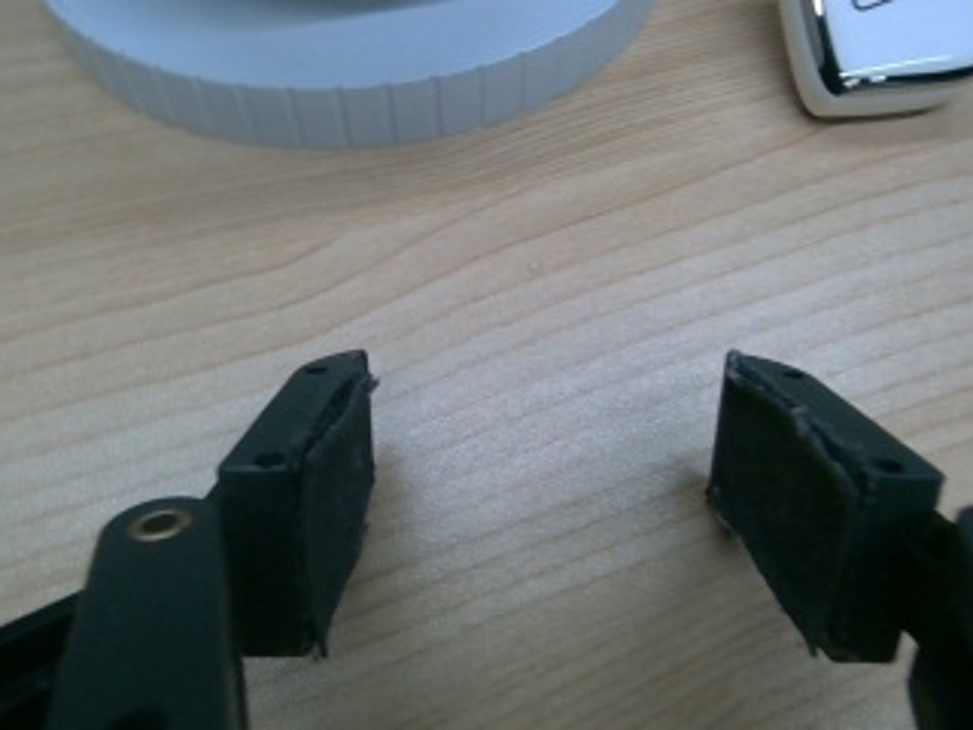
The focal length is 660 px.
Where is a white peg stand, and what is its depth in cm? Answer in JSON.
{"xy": [263, 71], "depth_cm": 13.9}
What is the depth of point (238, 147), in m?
0.147
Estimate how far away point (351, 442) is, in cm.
8.2
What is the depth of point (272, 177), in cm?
14.3
